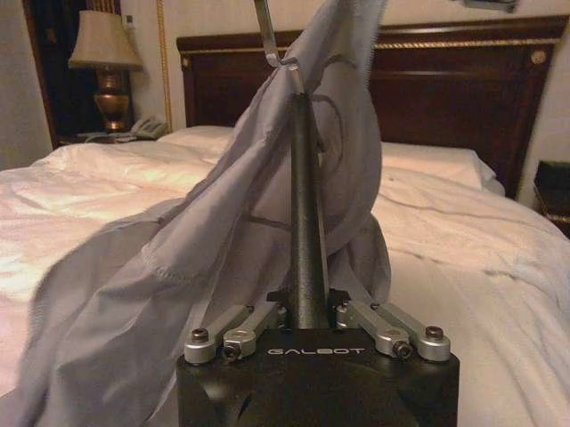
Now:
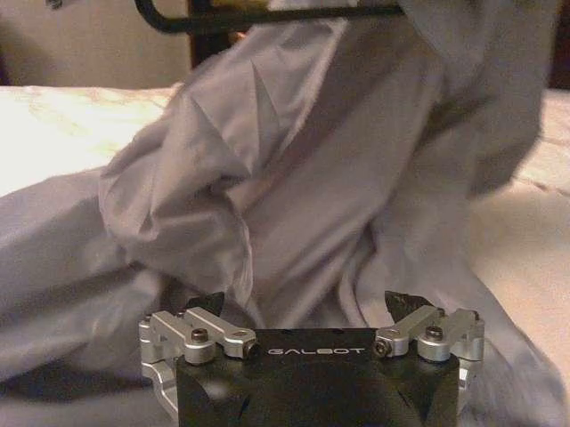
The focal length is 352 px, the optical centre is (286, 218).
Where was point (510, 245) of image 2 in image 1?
hidden
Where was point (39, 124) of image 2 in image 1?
out of view
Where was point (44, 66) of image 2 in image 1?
out of view
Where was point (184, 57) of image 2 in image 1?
[39, 116]
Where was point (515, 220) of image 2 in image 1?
[409, 304]
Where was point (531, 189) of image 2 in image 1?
[412, 264]
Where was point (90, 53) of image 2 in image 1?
out of view
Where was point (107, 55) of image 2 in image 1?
out of view
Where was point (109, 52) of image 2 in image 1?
out of view
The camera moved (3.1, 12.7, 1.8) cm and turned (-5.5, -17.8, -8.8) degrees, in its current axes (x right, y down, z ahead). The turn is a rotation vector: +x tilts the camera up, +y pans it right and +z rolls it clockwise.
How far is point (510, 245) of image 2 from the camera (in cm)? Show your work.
Same point in image 1: hidden, so can't triangulate
Depth by eye ≈ 40.9 cm
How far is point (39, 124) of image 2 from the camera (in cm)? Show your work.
Same point in image 1: out of view, so can't triangulate
Depth by eye ≈ 75.4 cm
